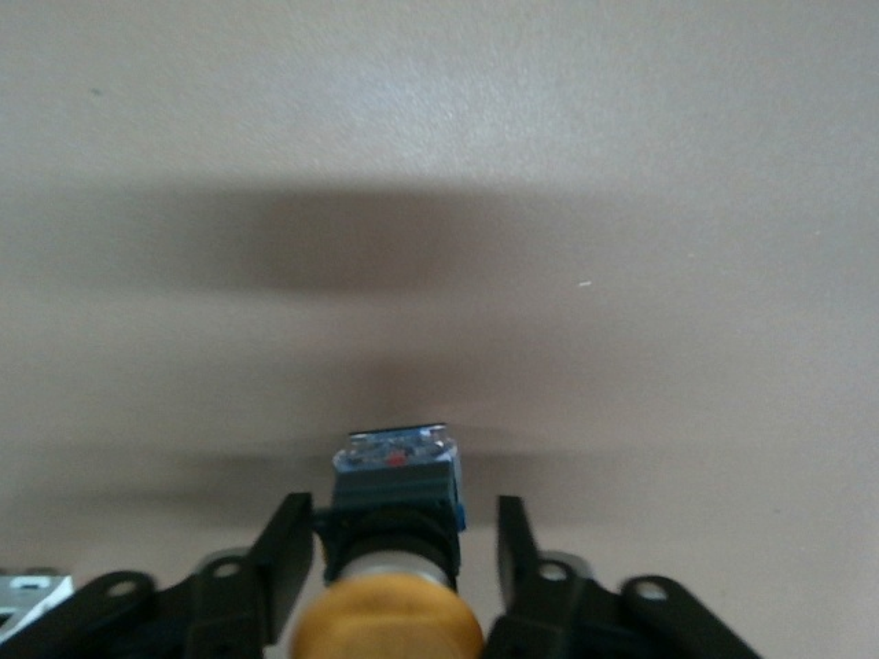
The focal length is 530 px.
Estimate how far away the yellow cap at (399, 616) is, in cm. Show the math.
True size ≈ 3.3 cm
Edges: (304, 616), (473, 616)
Apparent size = 473 - 304 = 169 px
Depth = focal length · true size / apparent size = 530 · 3.3 / 169 = 10.3 cm
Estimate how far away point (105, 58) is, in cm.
13.8
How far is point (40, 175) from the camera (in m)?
0.145
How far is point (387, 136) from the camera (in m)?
0.147
